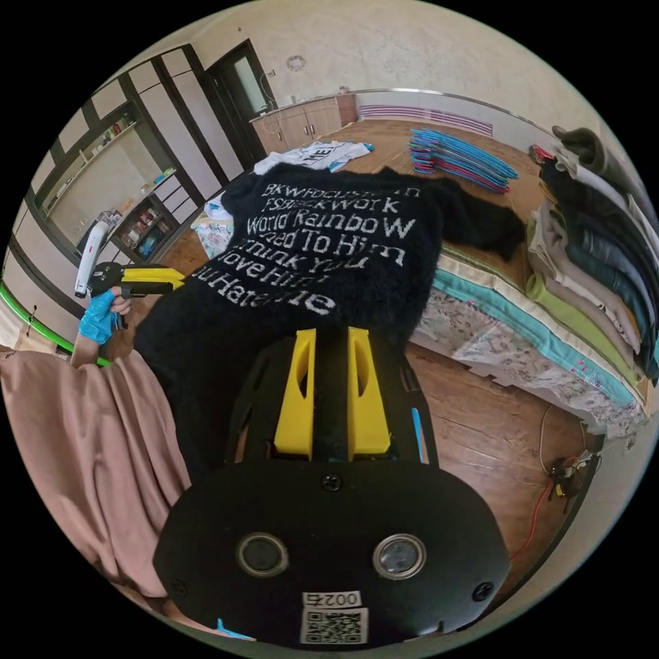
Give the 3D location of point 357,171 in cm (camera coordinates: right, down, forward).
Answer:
(10.8, -63.3, 60.2)

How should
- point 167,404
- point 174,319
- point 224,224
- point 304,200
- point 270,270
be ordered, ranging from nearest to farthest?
point 167,404
point 174,319
point 270,270
point 304,200
point 224,224

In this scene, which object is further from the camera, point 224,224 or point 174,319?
point 224,224

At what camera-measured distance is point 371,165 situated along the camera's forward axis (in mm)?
624

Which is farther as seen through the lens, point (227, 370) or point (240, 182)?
point (240, 182)

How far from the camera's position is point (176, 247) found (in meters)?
2.240

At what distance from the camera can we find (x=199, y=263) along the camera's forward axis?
1.774 meters

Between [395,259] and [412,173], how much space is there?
54.4 centimetres

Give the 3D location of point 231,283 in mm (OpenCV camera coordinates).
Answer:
(-206, -99, 361)

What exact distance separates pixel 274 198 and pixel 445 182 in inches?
20.36

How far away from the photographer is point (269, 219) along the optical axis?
501 mm

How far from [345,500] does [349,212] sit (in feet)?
1.640

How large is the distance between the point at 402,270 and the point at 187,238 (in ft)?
10.870

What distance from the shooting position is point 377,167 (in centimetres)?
60.2

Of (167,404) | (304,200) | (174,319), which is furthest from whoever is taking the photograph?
(304,200)

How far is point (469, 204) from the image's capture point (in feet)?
1.037

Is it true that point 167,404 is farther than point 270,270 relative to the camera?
No

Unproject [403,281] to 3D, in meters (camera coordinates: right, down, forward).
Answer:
(0.132, -0.091, 0.328)

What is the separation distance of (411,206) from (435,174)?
1.441 feet

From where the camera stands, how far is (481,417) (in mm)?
706

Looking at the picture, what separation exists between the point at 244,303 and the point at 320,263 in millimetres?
177

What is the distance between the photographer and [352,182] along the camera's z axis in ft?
1.662

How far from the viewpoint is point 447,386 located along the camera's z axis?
810 mm
